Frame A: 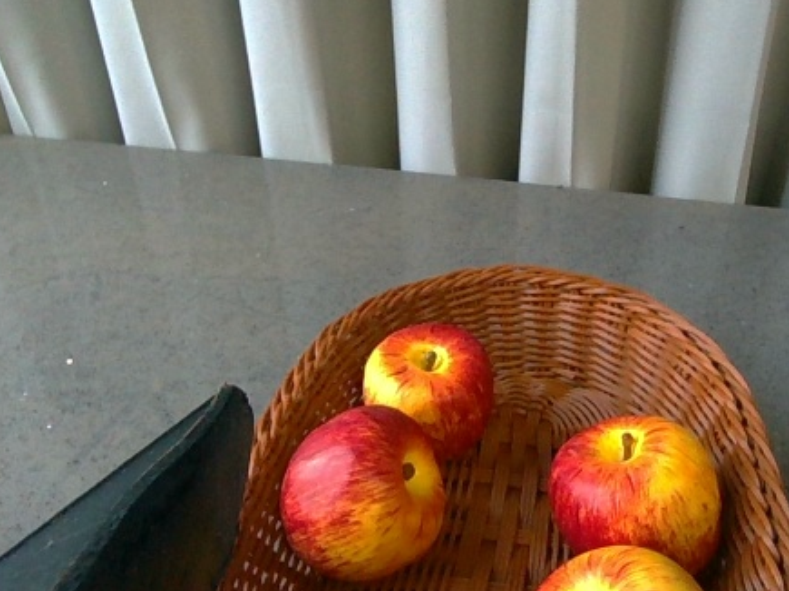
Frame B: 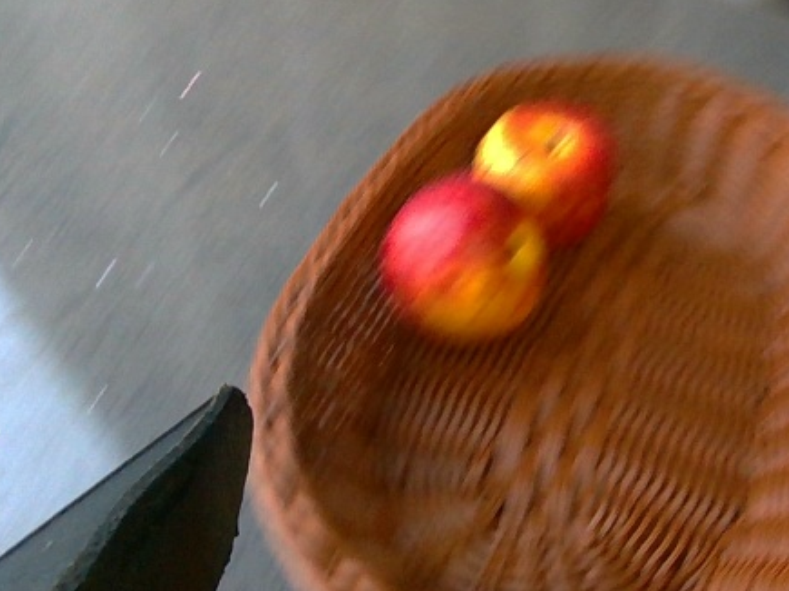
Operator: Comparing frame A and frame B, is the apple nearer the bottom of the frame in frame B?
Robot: No.
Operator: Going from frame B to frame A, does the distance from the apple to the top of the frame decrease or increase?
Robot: Increase.
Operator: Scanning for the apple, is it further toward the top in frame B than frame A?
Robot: Yes.
